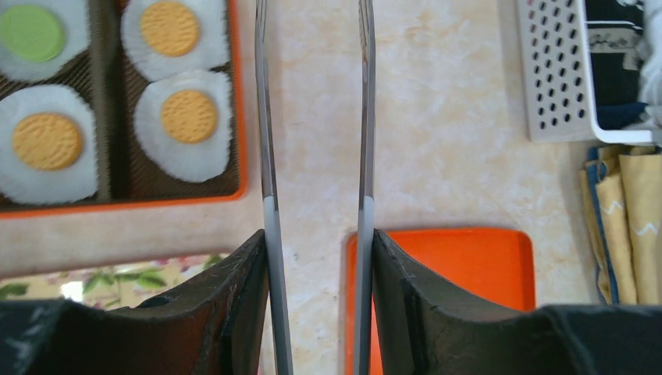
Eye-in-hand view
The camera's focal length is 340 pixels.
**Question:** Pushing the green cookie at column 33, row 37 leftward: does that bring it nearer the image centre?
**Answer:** No

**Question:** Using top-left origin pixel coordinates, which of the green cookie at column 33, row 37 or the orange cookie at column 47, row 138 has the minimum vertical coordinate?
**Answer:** The green cookie

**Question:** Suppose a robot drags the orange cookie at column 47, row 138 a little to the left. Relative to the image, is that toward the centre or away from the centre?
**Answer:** Away from the centre

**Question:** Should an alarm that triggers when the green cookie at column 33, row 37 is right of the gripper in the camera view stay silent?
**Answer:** Yes

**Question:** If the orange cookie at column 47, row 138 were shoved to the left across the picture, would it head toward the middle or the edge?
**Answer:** The edge

